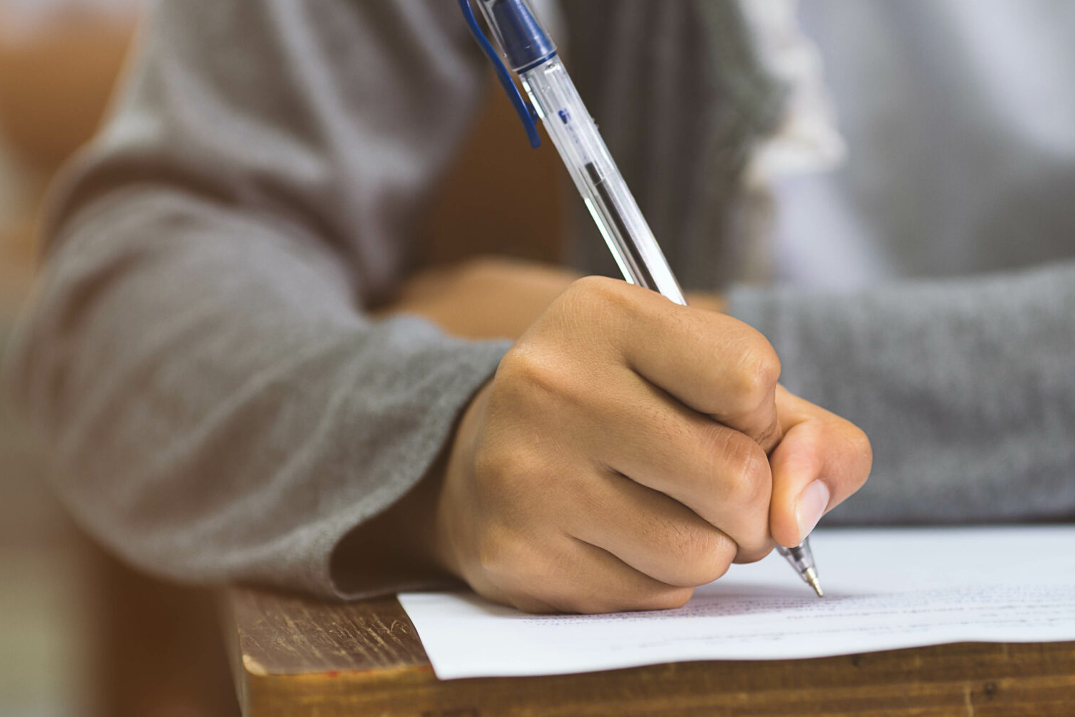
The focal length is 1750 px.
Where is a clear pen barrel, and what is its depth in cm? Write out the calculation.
Pixel: (598, 178)
Edge pixels: (536, 66), (677, 303)
Size in pixels = √((677 - 536)² + (303 - 66)²) = 276 px
True size ≈ 5.5 cm
Distance = focal length × true size / size in pixels = 1750 × 5.5 / 276 = 34.9 cm
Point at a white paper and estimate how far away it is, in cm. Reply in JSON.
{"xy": [950, 600], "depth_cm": 33.4}
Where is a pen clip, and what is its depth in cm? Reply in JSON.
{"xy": [492, 53], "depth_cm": 35.4}
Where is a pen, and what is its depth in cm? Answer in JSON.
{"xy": [563, 121], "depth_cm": 35.0}
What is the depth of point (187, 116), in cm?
50.1
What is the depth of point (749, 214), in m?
0.53
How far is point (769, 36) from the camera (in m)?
0.51
